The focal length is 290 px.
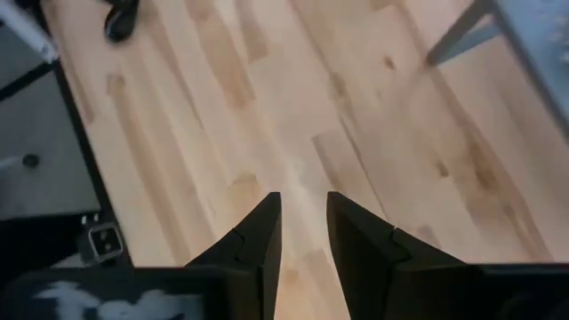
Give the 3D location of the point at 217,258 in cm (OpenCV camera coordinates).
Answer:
(-1.4, 2.1, 6.1)

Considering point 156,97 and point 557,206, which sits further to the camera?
point 156,97

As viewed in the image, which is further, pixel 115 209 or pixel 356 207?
pixel 115 209

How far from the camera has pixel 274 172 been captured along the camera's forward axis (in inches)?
15.27

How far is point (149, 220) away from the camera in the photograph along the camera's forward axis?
425 mm

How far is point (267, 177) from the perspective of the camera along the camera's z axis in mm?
390

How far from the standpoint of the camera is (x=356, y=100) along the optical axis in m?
0.37

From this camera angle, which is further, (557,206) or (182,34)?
(182,34)

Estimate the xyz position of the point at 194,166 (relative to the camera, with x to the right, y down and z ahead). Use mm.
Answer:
(-126, 13, 413)

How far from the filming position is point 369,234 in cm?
7.2

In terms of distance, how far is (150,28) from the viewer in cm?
43.6

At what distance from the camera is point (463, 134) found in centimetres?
33.9

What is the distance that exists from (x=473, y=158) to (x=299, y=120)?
213 millimetres

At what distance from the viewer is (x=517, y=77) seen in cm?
32.9

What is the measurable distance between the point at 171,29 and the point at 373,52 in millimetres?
294

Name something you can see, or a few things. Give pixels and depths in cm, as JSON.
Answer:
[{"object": "shelf", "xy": [544, 44], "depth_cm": 19.2}]

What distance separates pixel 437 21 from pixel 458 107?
107mm

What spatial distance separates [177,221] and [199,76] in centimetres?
21.2
